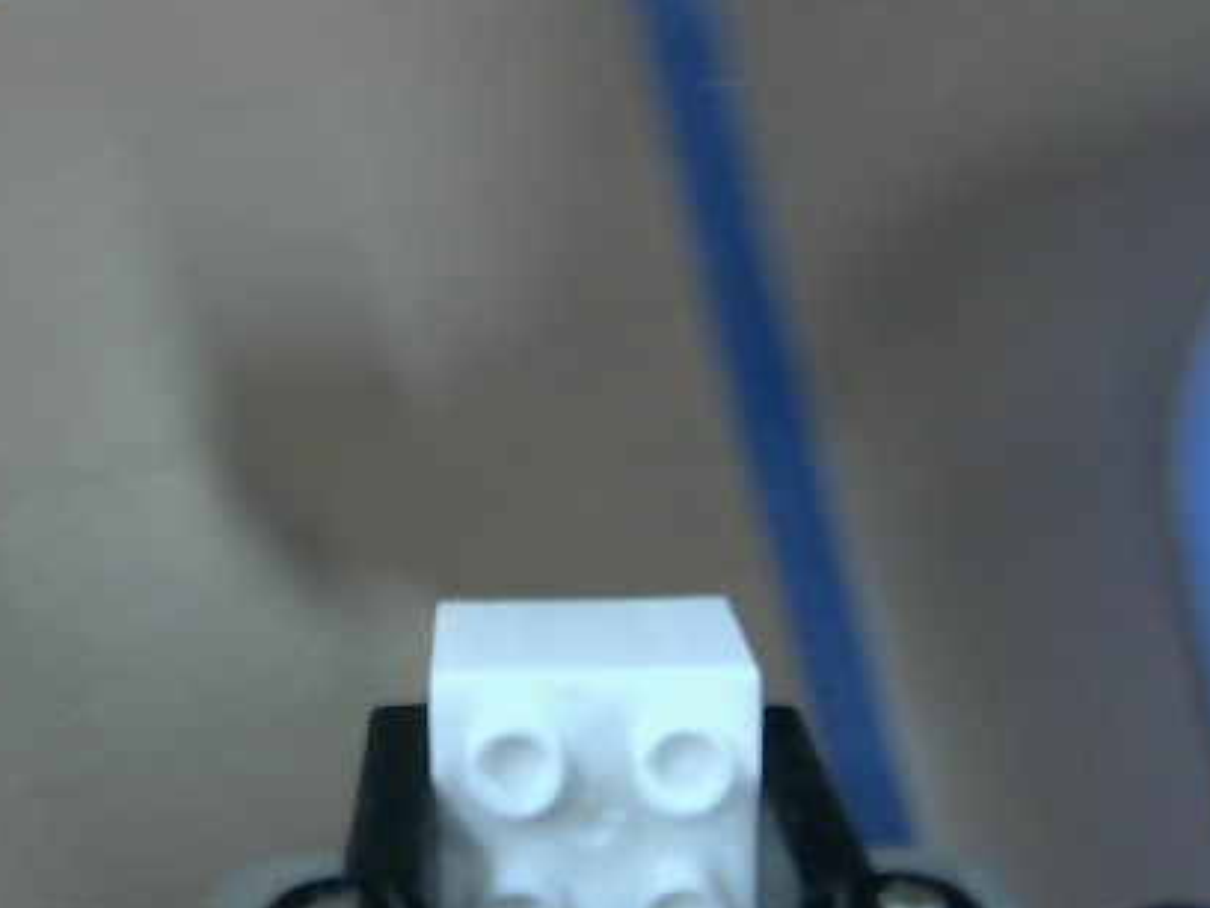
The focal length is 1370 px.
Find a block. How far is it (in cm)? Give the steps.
Pixel: (597, 719)
Opposite edges: (437, 789), (758, 785)
Span in pixels = sqrt((758 - 437)^2 + (789 - 785)^2) = 321 px
Actual span ≈ 3.1 cm
Depth = focal length * actual span / span in pixels = 1370 * 3.1 / 321 = 13.2 cm
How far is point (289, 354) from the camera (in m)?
0.20
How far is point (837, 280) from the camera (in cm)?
19.7
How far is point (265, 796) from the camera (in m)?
0.21
